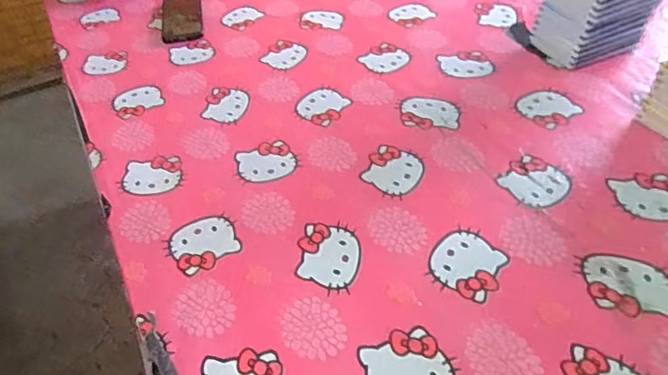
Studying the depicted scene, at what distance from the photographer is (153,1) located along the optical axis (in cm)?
101.7

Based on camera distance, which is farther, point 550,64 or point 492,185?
point 550,64

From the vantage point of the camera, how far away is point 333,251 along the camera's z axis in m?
0.60

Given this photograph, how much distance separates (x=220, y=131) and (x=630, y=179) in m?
0.52

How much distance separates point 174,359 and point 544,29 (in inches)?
28.34

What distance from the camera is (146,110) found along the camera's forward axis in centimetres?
78.0

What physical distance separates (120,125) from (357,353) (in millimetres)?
485

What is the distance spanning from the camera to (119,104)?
0.78m

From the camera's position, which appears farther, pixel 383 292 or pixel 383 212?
pixel 383 212

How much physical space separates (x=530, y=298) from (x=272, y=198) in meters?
0.30

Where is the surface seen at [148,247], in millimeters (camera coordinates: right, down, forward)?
(-217, 70, 592)

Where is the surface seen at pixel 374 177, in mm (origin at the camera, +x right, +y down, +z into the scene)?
(50, -14, 684)

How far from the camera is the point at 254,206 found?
25.37 inches

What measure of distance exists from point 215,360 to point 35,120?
1552 millimetres

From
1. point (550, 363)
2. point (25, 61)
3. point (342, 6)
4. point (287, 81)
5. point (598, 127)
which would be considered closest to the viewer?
point (550, 363)

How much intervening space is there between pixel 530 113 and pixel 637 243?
0.760ft

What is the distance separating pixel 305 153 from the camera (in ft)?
2.34

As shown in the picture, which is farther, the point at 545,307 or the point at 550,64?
the point at 550,64

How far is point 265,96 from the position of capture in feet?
2.62

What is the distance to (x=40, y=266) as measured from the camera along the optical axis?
1.78 m

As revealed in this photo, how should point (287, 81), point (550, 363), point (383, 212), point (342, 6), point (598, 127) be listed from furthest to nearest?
point (342, 6)
point (287, 81)
point (598, 127)
point (383, 212)
point (550, 363)

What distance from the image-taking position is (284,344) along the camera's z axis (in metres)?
0.52

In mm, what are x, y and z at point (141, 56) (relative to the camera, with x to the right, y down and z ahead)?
(-341, -232, 882)
